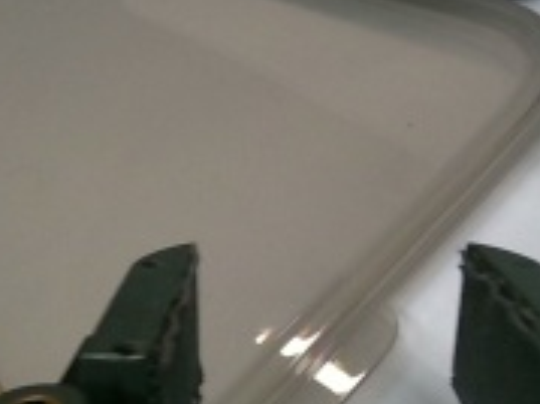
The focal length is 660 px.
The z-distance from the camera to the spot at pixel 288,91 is 20cm.
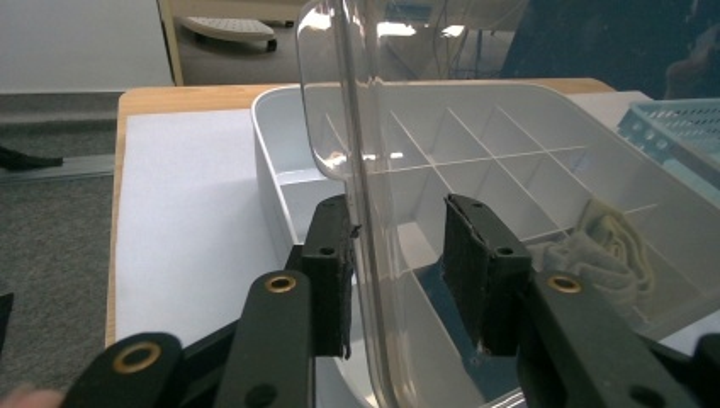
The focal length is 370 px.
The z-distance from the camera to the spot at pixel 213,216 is 28cm.
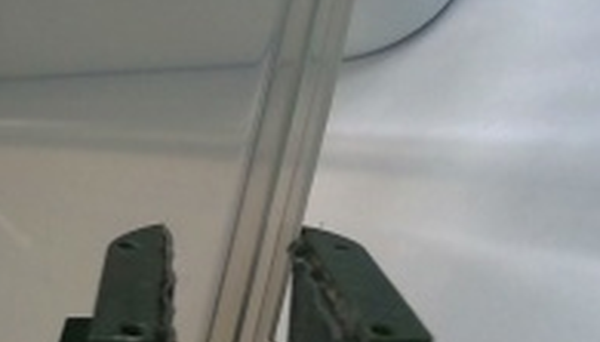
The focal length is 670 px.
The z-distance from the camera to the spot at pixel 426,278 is 14cm.
